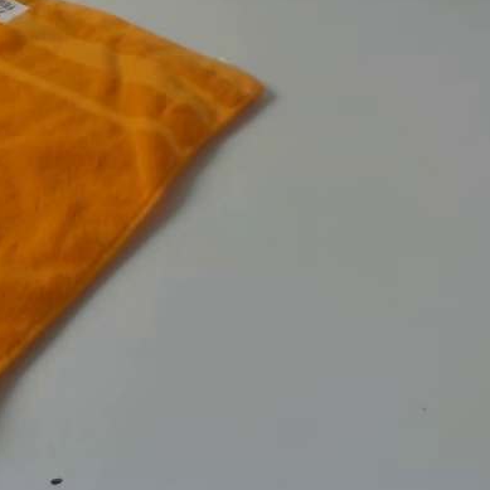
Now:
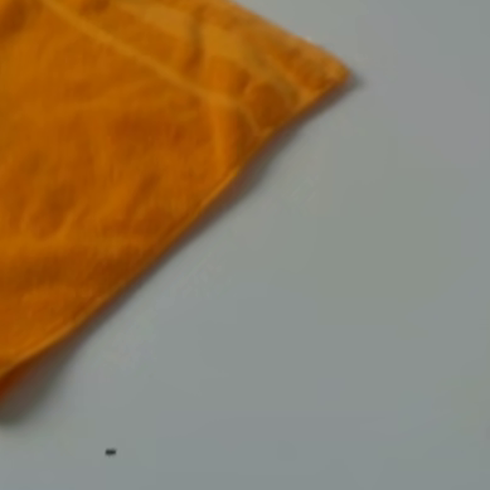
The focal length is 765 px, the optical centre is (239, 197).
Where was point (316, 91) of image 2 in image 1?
[233, 107]
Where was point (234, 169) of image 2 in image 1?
[160, 189]
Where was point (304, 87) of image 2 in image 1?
[221, 105]
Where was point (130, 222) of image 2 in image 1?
[59, 251]
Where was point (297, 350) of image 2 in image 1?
[234, 357]
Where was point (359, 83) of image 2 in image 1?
[275, 97]
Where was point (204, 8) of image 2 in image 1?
[119, 38]
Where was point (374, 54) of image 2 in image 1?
[287, 68]
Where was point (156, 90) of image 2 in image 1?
[77, 121]
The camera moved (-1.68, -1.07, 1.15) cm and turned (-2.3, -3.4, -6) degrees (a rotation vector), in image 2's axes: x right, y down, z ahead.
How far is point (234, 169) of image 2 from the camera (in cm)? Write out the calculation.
Match in image 1: (160, 189)
Lens distortion: small
Corrected for the turn = (160, 189) rotated by (2.3, 3.4, 6) degrees = (208, 153)
Disparity in x = 208 - 234 = -26 px
Pixels from centre = 208 - 239 = -31 px
Depth = (focal length * move right - pixels from centre * move ahead) / disparity = (765 * (-1.68) - (-31) * 1.15) / (-26) = (-1285.2 - (-35.65)) / (-26) = -1249.55 / (-26) = 48.1 cm
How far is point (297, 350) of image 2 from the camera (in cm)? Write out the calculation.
Match in image 1: (234, 357)
Lens distortion: small
Corrected for the turn = (234, 357) rotated by (2.3, 3.4, 6) degrees = (264, 326)
Disparity in x = 264 - 297 = -33 px
Pixels from centre = 264 - 239 = 25 px
Depth = (focal length * move right - pixels from centre * move ahead) / disparity = (765 * (-1.68) - 25 * 1.15) / (-33) = (-1285.2 - 28.75) / (-33) = -1313.95 / (-33) = 39.8 cm
